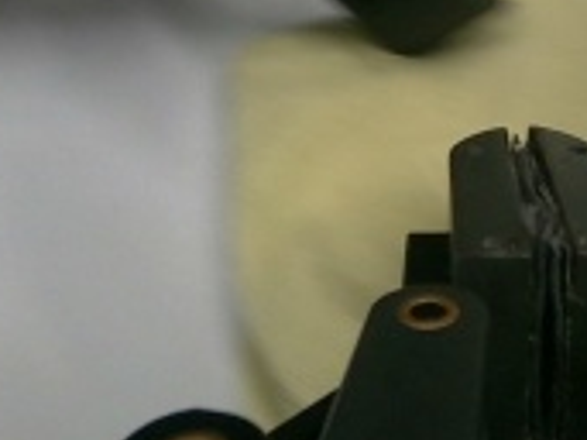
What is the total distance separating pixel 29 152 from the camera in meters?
0.164

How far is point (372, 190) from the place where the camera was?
0.108m

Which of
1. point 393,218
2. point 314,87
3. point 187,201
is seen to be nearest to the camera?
point 393,218

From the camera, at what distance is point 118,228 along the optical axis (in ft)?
0.501

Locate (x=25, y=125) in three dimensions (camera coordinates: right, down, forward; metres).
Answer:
(-0.054, -0.020, 0.167)

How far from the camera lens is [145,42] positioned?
0.171m

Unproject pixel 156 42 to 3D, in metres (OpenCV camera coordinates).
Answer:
(-0.029, -0.039, 0.170)

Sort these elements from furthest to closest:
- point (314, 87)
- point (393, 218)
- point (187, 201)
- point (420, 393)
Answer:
point (187, 201) > point (314, 87) > point (393, 218) > point (420, 393)

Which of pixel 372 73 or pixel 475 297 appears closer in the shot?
pixel 475 297

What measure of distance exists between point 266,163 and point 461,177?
0.147 ft

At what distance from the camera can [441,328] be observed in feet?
0.211

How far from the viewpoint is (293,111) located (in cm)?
12.4

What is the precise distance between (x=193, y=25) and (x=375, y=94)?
0.215ft

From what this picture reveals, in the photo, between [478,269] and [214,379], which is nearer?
[478,269]

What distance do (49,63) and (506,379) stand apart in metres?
0.134

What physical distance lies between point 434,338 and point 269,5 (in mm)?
121

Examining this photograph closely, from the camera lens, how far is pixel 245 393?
0.133m

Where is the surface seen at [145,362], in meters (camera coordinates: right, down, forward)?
(-0.024, 0.024, 0.140)

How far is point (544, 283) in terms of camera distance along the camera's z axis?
7.0cm

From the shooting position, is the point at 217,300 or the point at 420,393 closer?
the point at 420,393

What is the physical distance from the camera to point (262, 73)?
0.450 ft
